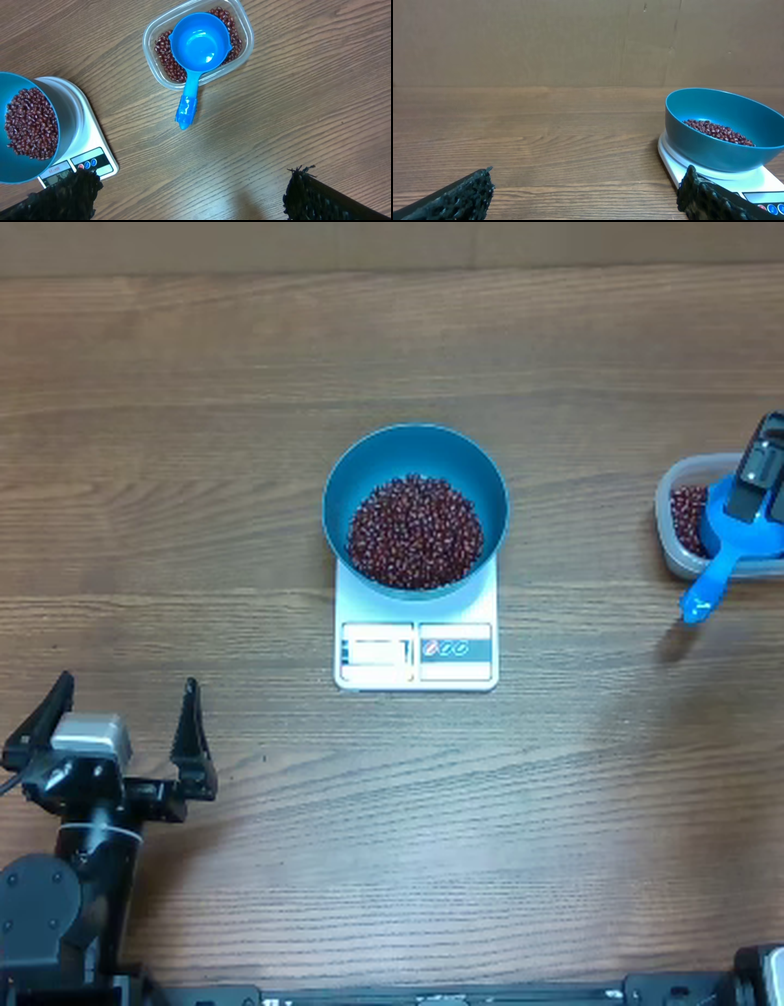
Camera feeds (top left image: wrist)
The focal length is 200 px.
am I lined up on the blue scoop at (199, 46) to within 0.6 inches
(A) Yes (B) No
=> (B)
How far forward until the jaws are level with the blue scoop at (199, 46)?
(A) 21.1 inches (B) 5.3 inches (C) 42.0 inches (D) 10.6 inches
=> (D)
